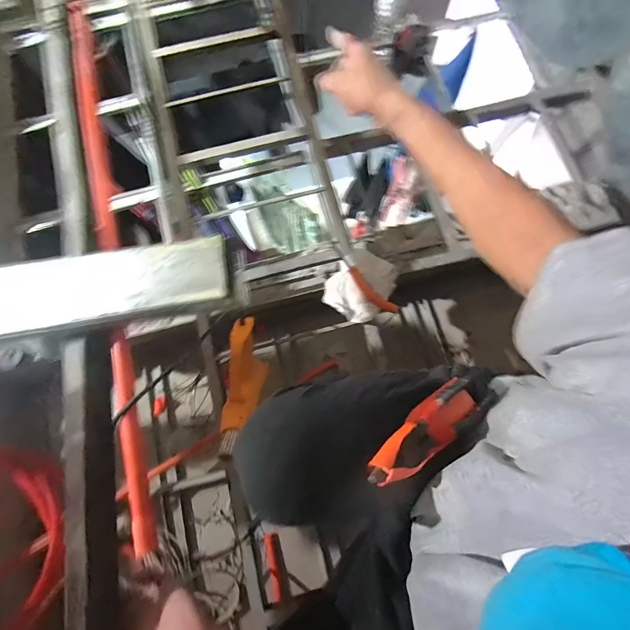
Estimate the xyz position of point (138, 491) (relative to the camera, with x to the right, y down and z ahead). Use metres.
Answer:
(-0.200, 0.200, 0.363)

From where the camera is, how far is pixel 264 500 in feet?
1.007

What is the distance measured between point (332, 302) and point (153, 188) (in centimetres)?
89.4

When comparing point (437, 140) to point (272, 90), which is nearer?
point (437, 140)

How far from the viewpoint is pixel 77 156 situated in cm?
45.4

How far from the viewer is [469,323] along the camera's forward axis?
3.479ft

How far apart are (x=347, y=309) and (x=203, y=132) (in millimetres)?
1169

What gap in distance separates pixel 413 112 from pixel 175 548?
1.178 metres

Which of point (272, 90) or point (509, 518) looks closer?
point (509, 518)

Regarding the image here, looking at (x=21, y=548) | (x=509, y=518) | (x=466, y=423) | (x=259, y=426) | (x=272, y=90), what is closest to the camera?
(x=509, y=518)

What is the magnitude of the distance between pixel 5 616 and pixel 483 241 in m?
1.435

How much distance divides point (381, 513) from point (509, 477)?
263mm

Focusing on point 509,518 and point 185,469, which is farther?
point 185,469

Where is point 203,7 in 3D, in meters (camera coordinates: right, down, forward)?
(-0.533, -1.467, 1.532)

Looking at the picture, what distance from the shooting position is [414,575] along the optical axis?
0.317 metres

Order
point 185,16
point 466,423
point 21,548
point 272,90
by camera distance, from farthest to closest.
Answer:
1. point 185,16
2. point 272,90
3. point 21,548
4. point 466,423

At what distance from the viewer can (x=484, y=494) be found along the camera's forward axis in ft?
0.864

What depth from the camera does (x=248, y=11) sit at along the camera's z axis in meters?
1.565

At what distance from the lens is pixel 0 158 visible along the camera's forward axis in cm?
124.2

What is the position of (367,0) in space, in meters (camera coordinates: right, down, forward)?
(0.251, -1.518, 1.546)

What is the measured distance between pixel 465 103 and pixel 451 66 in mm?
218

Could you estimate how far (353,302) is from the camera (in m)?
0.744

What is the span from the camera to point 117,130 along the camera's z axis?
70.35 inches
